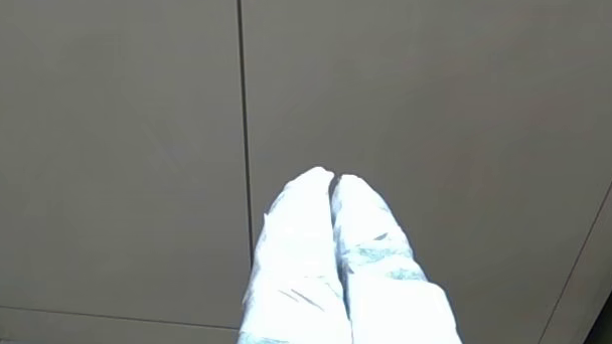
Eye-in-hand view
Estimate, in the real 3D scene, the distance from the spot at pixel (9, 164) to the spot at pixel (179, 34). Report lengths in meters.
about 0.352 meters

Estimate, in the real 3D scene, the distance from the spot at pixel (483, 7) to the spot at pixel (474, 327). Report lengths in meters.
about 0.543 meters

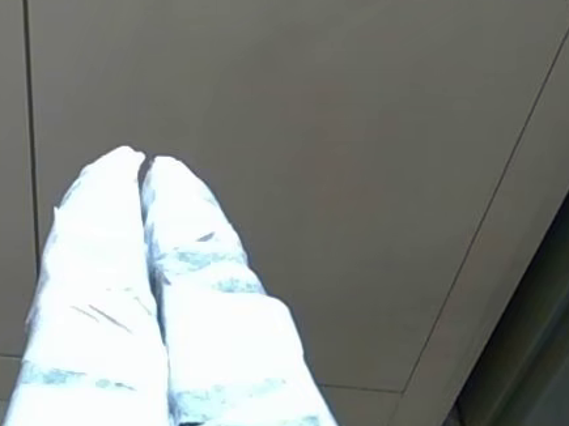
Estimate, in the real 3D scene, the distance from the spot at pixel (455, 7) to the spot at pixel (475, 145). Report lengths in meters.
about 0.154 meters

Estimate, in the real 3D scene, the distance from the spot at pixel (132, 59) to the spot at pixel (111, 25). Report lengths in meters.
about 0.041 meters

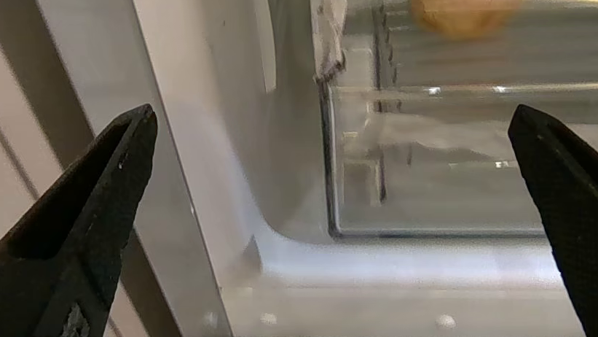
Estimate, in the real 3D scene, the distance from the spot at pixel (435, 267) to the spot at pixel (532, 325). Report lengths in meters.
about 0.057 meters

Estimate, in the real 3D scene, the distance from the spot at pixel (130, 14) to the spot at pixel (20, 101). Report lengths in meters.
about 0.081 meters

